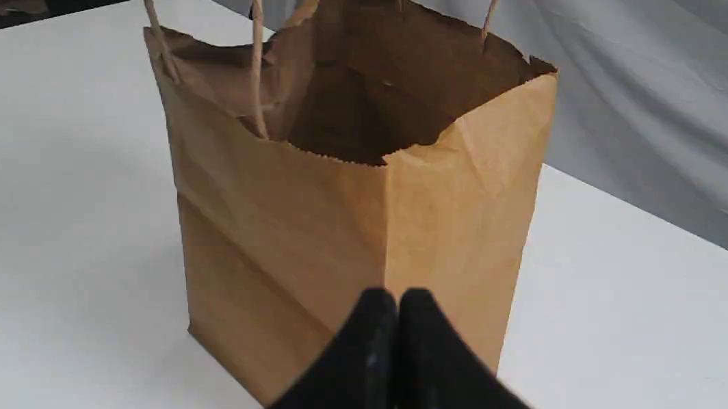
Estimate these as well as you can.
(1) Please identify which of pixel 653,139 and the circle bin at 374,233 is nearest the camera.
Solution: This photo doesn't show any circle bin.
